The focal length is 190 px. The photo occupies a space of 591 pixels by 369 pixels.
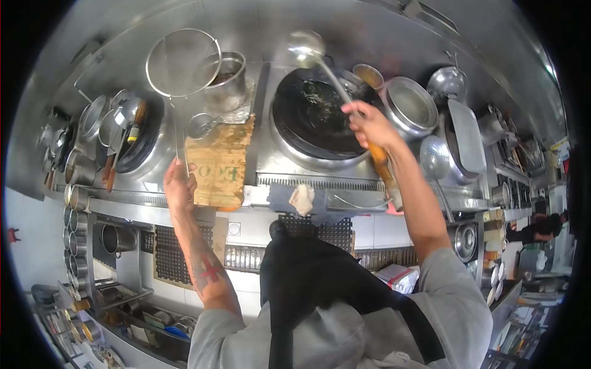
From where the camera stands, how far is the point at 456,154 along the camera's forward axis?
0.783m

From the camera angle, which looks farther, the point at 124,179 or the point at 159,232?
the point at 159,232

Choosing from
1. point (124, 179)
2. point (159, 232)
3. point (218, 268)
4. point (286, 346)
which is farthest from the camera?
point (159, 232)

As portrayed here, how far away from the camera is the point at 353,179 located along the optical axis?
0.846 meters

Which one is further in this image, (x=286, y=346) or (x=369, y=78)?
(x=369, y=78)

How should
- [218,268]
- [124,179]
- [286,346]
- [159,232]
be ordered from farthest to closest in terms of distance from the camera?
[159,232] → [124,179] → [218,268] → [286,346]

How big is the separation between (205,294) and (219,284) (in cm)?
4.4

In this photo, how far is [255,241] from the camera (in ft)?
4.639

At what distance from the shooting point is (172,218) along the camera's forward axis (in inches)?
13.72

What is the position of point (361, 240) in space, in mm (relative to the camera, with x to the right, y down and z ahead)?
(565, 421, 1488)

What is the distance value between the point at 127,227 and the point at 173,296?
0.748 meters

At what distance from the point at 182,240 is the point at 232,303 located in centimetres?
18.7

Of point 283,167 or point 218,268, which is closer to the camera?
point 218,268

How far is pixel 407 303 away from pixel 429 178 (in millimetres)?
813

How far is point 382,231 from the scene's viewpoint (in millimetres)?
1484

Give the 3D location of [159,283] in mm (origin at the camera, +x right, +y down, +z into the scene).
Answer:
(-1277, 869, 1276)

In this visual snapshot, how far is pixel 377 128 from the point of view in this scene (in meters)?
0.331

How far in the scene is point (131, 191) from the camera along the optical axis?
704mm

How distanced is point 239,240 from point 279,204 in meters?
0.875

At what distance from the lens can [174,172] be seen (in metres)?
0.363

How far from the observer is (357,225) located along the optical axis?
1476mm

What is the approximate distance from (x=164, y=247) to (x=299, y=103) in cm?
165.6

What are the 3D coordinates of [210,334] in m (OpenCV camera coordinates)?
(-0.139, 0.237, 0.221)
